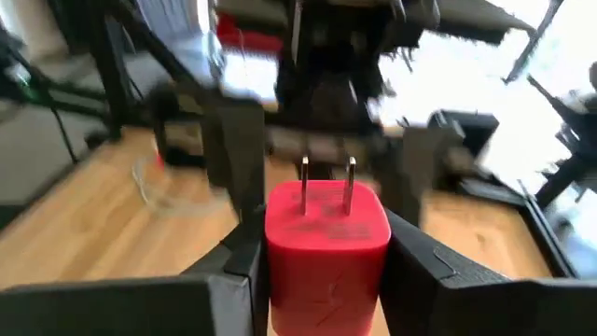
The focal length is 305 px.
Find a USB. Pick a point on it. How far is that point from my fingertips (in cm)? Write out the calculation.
Where the fingertips would meet: pixel (328, 221), depth: about 10.9 cm
USB: pixel (327, 243), depth: about 7.6 cm
Forward = object depth - fingertip depth = 7.6 - 10.9 = -3.3 cm
Right of the fingertips: about -0.4 cm
Down from the fingertips: about 0.0 cm
Distance = sqrt(forward^2 + right^2 + down^2) = sqrt((-3.3)^2 + (-0.4)^2 + 0.0^2) = 3.3 cm
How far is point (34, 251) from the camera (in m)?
0.35
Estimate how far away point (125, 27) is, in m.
0.42
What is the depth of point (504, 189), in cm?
53.0
